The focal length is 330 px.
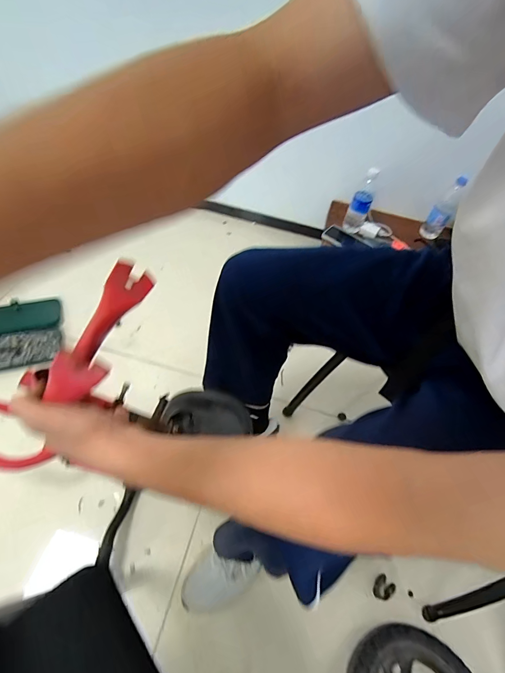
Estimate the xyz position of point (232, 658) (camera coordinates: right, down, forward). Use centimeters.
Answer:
(-3.6, 58.9, 59.6)

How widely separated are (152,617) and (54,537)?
25.6cm

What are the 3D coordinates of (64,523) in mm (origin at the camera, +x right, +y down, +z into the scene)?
(-410, 407, 710)

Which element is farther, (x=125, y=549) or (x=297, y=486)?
(x=125, y=549)

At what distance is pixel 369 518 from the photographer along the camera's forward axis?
0.214 metres

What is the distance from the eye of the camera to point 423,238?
1.155m

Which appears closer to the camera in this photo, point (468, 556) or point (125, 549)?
point (468, 556)

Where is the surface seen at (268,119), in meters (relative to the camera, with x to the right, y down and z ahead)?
(0.010, -0.133, 0.199)

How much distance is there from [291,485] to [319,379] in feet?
1.853

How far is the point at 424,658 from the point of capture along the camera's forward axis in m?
0.602

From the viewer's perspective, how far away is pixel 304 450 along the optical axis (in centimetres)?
26.4

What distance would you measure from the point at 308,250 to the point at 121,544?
691 millimetres

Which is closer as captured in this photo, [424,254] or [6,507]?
[424,254]

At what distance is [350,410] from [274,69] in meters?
0.845

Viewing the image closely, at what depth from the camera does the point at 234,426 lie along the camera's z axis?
1.463 ft

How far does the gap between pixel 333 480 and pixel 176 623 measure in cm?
59.2

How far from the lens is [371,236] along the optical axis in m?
1.108

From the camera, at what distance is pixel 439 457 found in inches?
9.19

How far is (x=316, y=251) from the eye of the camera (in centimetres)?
48.9

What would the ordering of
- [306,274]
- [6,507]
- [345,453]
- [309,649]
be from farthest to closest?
[6,507], [309,649], [306,274], [345,453]

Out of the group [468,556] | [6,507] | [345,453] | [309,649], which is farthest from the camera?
[6,507]

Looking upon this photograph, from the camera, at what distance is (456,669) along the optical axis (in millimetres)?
586

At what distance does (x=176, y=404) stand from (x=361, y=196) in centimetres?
90.3
